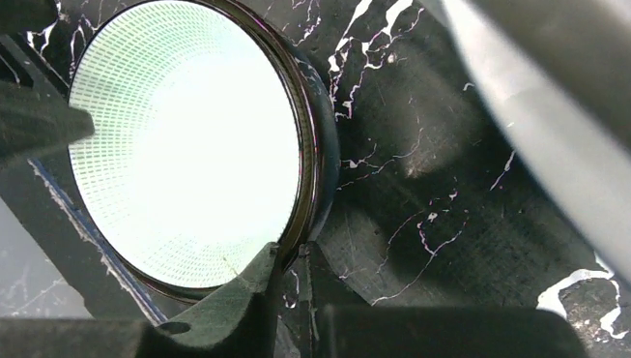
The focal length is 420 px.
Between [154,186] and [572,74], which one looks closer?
[572,74]

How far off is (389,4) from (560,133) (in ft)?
0.291

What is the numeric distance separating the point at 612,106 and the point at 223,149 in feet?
0.505

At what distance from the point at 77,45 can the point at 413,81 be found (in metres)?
0.224

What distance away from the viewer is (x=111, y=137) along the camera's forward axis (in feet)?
0.597

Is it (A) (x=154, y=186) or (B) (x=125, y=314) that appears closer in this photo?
(A) (x=154, y=186)

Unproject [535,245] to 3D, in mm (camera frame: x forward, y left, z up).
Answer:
(173, -91, -28)

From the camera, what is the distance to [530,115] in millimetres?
168

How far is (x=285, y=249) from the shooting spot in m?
0.143

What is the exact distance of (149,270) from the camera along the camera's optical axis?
0.172m

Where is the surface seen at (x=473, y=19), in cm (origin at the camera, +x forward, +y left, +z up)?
(17.3, -6.4, 6.4)

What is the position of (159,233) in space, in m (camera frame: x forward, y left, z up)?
(0.180, 0.068, -0.024)

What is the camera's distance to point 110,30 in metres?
0.162

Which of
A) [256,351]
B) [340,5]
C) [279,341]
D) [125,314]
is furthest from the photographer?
[125,314]

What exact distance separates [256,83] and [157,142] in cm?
5.3

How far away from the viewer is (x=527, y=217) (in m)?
0.173

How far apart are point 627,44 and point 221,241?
171 mm

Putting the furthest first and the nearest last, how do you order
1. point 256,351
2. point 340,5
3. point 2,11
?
point 340,5
point 2,11
point 256,351

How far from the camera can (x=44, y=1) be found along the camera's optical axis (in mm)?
161

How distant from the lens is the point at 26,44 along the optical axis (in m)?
0.301

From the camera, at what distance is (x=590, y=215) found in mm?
163

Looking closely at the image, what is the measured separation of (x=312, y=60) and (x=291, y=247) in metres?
0.103

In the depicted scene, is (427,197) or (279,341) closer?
(427,197)
